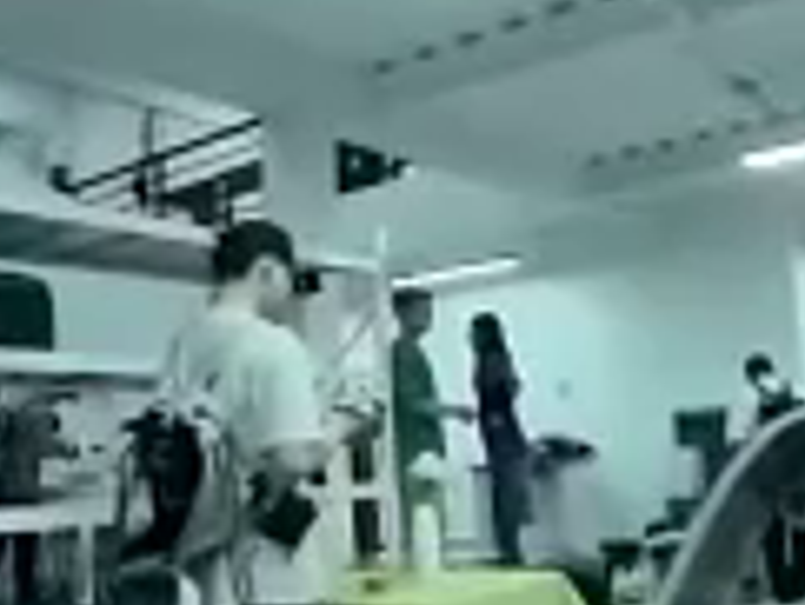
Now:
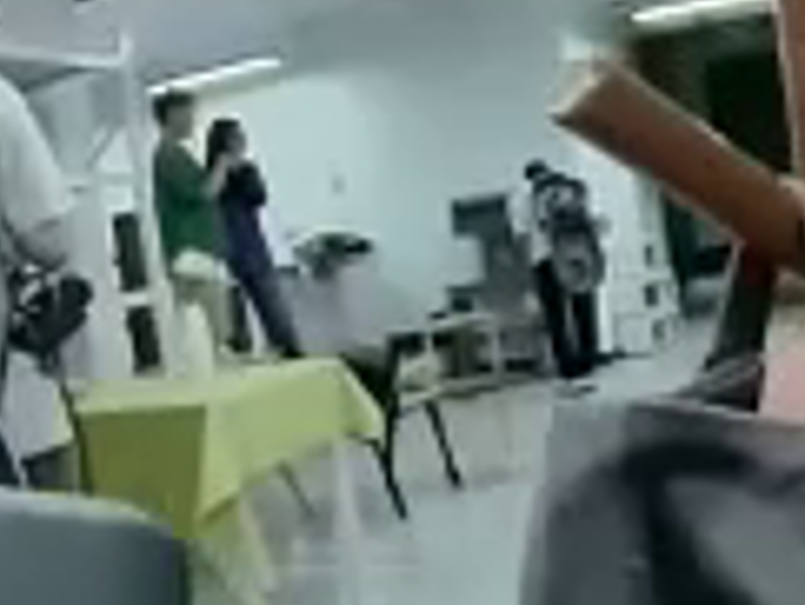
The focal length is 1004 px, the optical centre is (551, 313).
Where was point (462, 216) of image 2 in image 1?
[685, 426]
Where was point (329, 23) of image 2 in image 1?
[569, 231]
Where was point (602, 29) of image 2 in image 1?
out of view
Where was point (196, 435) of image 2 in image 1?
out of view
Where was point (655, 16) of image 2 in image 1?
out of view
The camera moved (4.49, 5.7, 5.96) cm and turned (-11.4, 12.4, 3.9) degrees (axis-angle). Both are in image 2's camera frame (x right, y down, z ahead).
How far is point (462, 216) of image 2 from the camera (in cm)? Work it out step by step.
Same point in image 1: (685, 426)
Lens distortion: small
With the camera's turn undone = (685, 426) rotated by (11.4, -12.4, -3.9) degrees = (467, 223)
Parallax in y = 223 − 216 = 7 px, too small to triangulate
Estimated depth ≈ 435.8 cm
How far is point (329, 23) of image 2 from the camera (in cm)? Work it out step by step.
Same point in image 1: (569, 231)
Lens distortion: too large to triangulate
Estimated depth ≈ 435.2 cm
